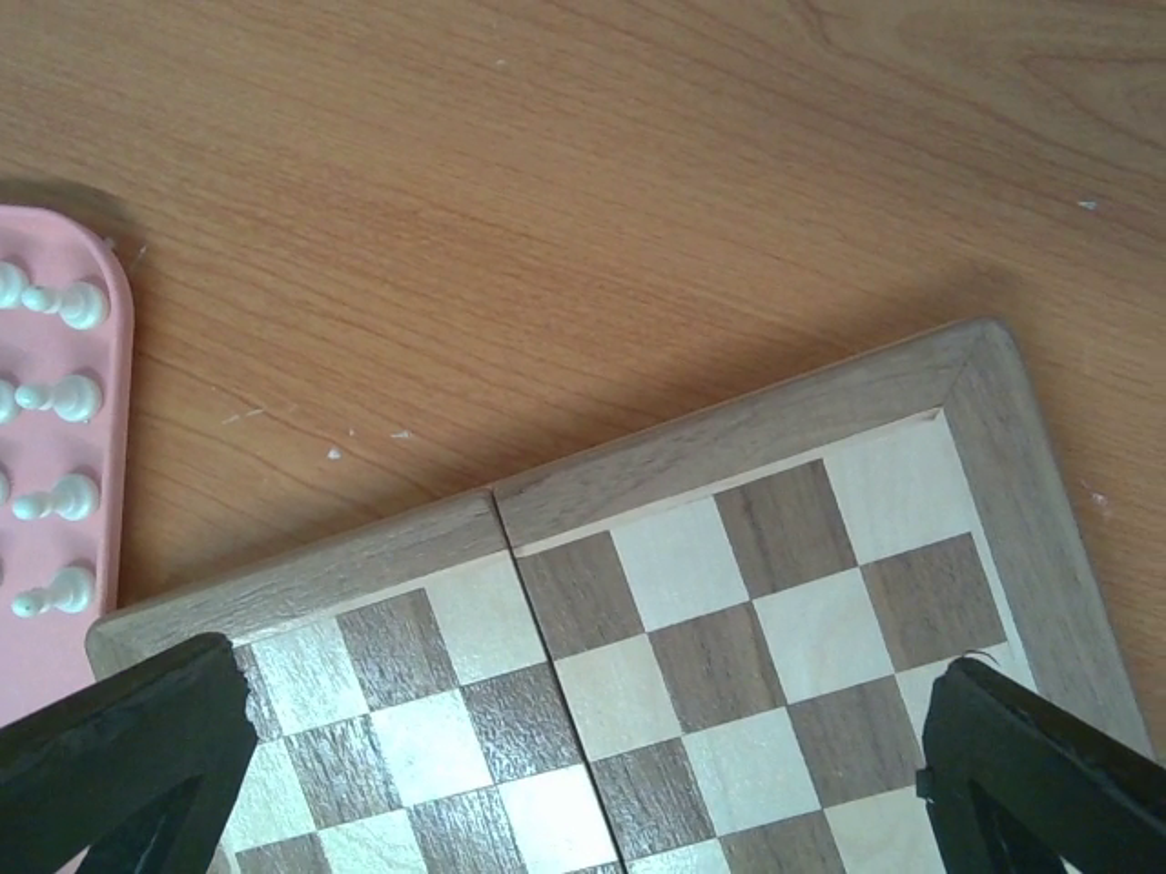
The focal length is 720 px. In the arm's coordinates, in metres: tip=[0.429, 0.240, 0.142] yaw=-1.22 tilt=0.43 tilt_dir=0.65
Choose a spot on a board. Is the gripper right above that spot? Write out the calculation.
Board: at (653, 654)
Going straight down, the gripper lands at: (644, 545)
Error right in the image: about 0.003 m
Error up in the image: about -0.031 m
Image right, in the arm's axes = (cos(yaw), sin(yaw)) = (cos(-1.22), sin(-1.22)) = (0.344, -0.939)
Image up, in the arm's axes = (-sin(yaw), cos(yaw)) = (0.939, 0.344)
Move = error right * image right + error up * image up = 0.003 * (0.344, -0.939) + (-0.031) * (0.939, 0.344) = (-0.028, -0.013) m
Target = tip + move = (0.429, 0.240) + (-0.028, -0.013) = (0.401, 0.227) m
Length of the move = sqrt((-0.028)^2 + (-0.013)^2) = 0.031 m
Lined up (within 0.02 m)? 0.031 >= 0.02, so no
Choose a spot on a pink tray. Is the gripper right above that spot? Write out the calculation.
Pink tray: at (59, 254)
Going straight down, the gripper lands at: (644, 545)
Error right in the image: about -0.200 m
Error up in the image: about 0.089 m
Image right, in the arm's axes = (cos(yaw), sin(yaw)) = (cos(-1.22), sin(-1.22)) = (0.344, -0.939)
Image up, in the arm's axes = (-sin(yaw), cos(yaw)) = (0.939, 0.344)
Move = error right * image right + error up * image up = -0.200 * (0.344, -0.939) + 0.089 * (0.939, 0.344) = (0.015, 0.218) m
Target = tip + move = (0.429, 0.240) + (0.015, 0.218) = (0.444, 0.458) m
Length of the move = sqrt(0.015^2 + 0.218^2) = 0.219 m
Lined up (within 0.02 m)? 0.219 >= 0.02, so no
